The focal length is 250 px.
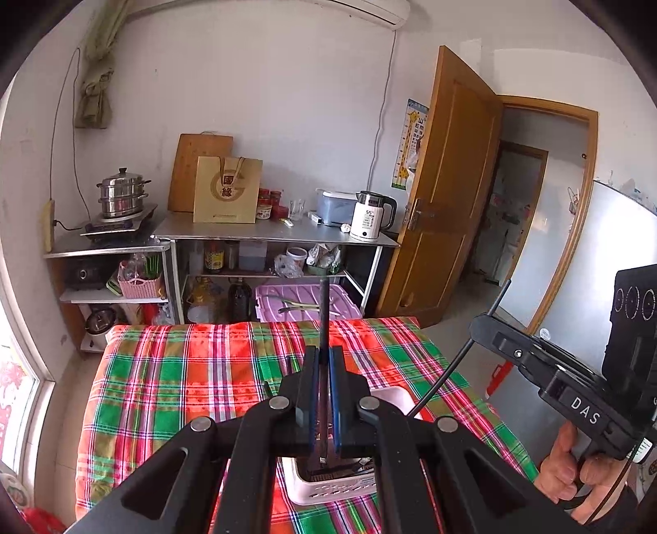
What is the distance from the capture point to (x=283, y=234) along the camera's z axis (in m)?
1.127

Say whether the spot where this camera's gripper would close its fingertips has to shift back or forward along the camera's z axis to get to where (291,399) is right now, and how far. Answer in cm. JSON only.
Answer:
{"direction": "back", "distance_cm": 4.8}

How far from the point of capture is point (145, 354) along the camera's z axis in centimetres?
39.1

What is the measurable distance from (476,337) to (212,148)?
4.667ft

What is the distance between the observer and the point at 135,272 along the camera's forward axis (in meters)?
0.902

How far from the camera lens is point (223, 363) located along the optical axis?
1.432 feet

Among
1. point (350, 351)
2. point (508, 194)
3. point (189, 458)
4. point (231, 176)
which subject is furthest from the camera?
point (508, 194)

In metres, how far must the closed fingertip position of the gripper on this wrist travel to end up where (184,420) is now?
0.332

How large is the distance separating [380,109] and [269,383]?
65.37 inches

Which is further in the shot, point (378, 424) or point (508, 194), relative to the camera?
point (508, 194)

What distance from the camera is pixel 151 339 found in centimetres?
42.8

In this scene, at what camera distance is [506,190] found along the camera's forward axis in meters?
2.806

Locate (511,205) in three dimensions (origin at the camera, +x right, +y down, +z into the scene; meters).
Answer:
(2.843, -1.262, 2.950)

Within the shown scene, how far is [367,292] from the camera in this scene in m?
1.418

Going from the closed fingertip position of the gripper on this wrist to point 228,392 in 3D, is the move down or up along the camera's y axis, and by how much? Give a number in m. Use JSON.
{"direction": "down", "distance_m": 0.145}

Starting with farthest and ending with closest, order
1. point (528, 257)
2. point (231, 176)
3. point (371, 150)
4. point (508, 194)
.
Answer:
point (508, 194) → point (528, 257) → point (371, 150) → point (231, 176)

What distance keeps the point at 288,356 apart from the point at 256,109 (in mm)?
1323

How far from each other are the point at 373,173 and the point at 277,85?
0.846 metres

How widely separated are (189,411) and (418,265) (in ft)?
4.794

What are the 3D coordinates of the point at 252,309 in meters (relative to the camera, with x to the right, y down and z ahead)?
(-0.451, 0.136, 1.511)

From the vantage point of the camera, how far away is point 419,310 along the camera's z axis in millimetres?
1778

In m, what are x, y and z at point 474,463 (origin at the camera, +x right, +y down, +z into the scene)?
(0.044, 0.052, 0.051)

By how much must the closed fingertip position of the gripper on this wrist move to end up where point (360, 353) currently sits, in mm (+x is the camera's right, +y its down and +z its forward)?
(77, 112, 412)

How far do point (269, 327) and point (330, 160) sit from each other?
1.221 m

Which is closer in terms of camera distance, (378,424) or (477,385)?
(378,424)

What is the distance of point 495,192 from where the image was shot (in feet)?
9.106

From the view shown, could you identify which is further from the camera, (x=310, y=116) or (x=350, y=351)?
(x=310, y=116)
